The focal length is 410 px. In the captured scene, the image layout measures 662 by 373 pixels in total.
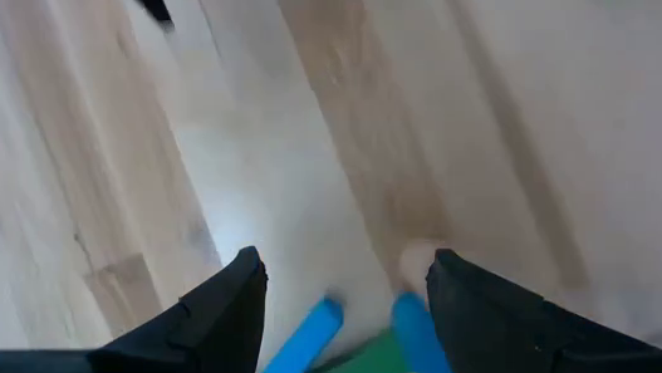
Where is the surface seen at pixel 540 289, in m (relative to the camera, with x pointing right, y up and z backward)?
(0.117, -0.058, -0.232)

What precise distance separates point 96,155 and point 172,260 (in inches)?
3.11

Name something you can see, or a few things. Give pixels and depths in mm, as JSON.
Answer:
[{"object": "blue bar", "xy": [298, 354], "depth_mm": 208}, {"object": "green bar", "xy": [354, 372], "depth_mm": 215}]

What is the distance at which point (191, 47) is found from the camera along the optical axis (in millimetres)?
239

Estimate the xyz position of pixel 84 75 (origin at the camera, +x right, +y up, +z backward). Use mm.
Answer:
(-149, 67, -239)

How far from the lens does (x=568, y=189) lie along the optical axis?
9.24 inches

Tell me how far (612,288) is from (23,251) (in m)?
0.345

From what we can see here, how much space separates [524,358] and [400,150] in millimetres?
177

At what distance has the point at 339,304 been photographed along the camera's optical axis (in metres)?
0.228

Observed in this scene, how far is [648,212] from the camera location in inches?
9.20

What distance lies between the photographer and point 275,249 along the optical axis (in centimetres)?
23.4

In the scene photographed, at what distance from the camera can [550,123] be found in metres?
0.236

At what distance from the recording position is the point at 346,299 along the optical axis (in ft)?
0.764

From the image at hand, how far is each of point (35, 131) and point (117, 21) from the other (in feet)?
0.273

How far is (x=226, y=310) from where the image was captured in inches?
2.72
